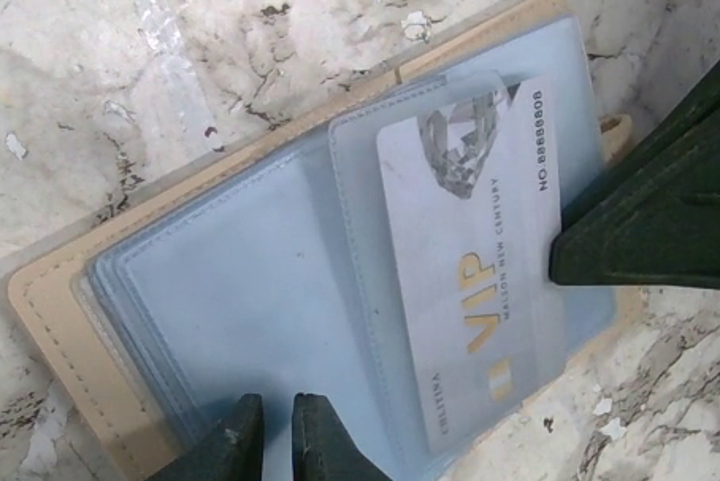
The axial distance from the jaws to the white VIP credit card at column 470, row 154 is 53 millimetres.
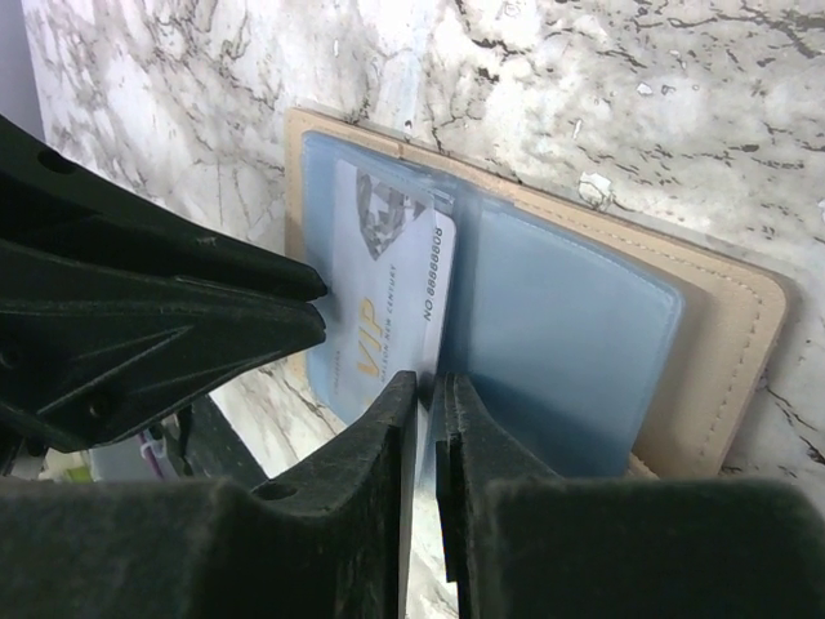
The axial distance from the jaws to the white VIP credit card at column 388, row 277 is 27 millimetres.
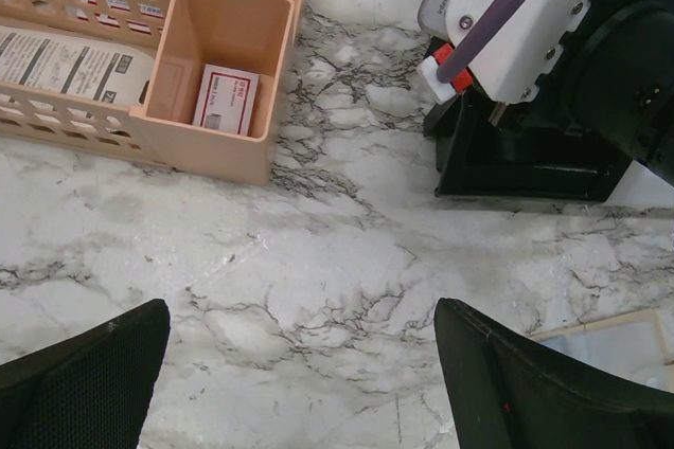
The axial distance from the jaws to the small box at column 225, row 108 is 190 millimetres.
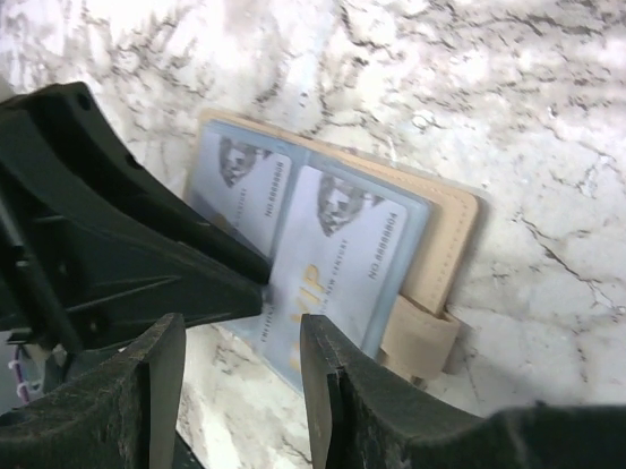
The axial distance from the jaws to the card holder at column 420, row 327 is 8 millimetres.
